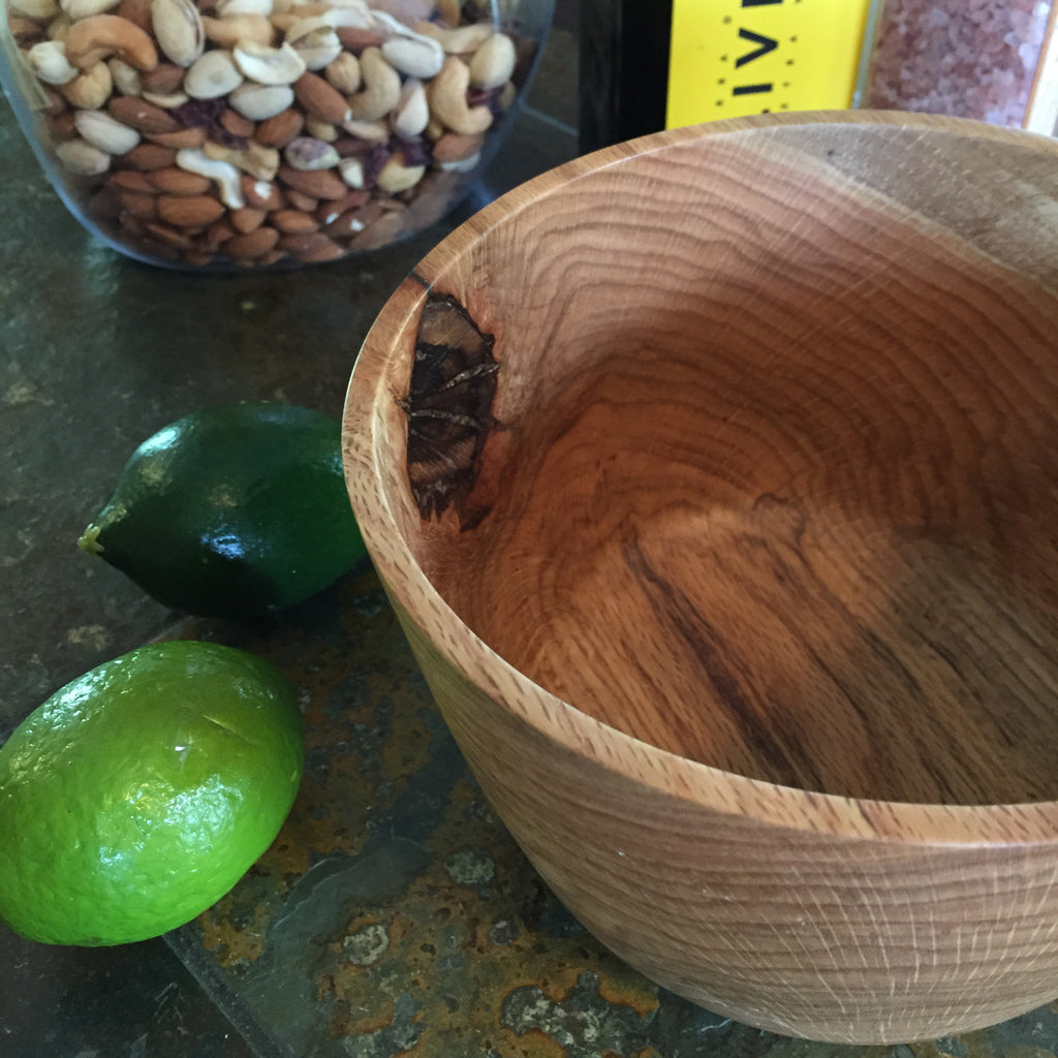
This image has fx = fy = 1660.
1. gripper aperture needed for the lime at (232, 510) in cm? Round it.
5cm
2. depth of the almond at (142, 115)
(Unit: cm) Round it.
46cm
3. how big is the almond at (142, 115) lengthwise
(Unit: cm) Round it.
2cm
